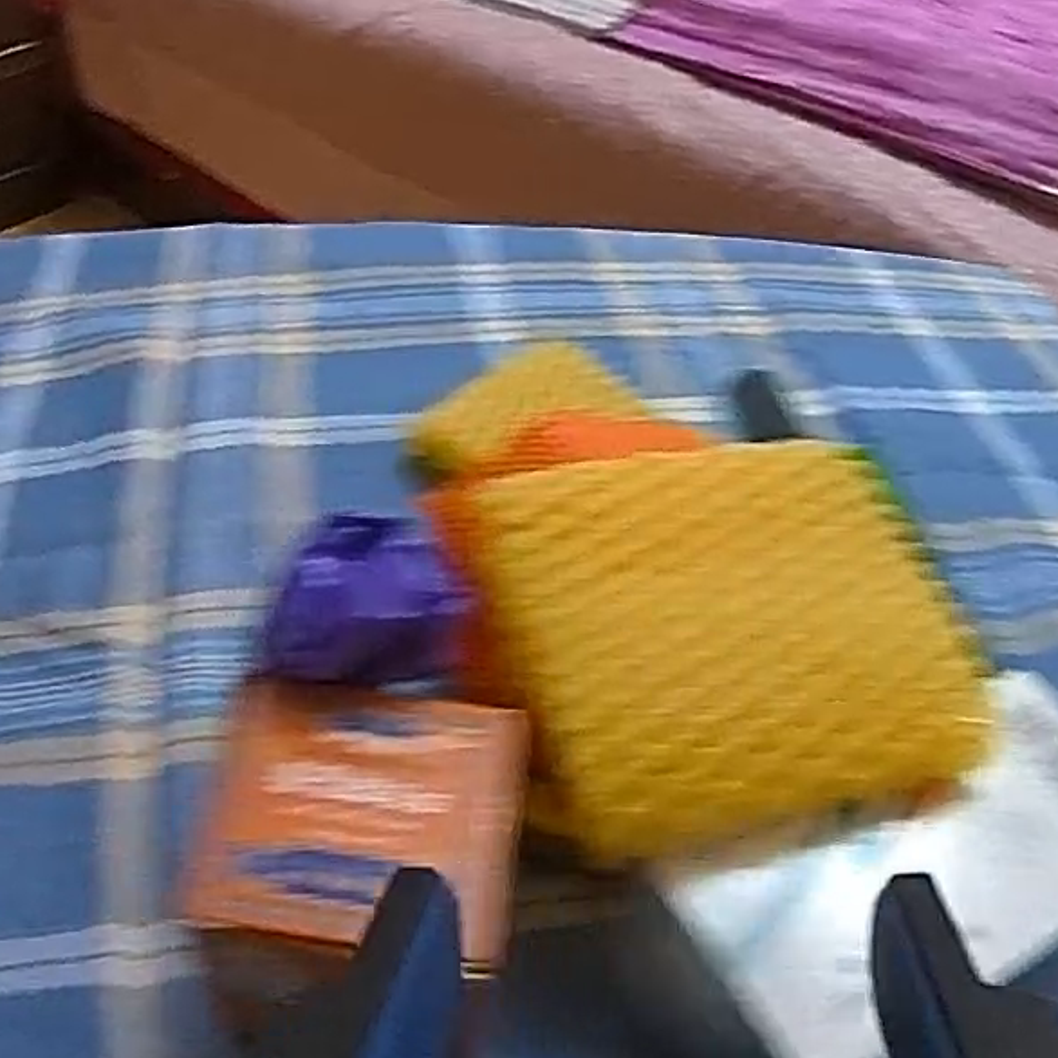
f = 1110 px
A case fits the yellow scrubber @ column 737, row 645 snugly. Would there be room to spare if the purple wrapper were put in it instead?
yes
Working left-to-right across the frame, which of the purple wrapper and the yellow scrubber gets handled last, the purple wrapper or the yellow scrubber?
the yellow scrubber
After trading the spots of the purple wrapper and the yellow scrubber, which way would the purple wrapper have moved in the picture, right or left?
right
If the robot shifts sideways to the camera's right, does it go toward or away from the small orange box @ column 334, row 791?
away from
Compared with the yellow scrubber, is the purple wrapper the object that calls for a wider grip from the robot hand?
no
Turning the image 90 degrees counterclockwise, in which half would the small orange box @ column 334, row 791 land, bottom or top?
bottom
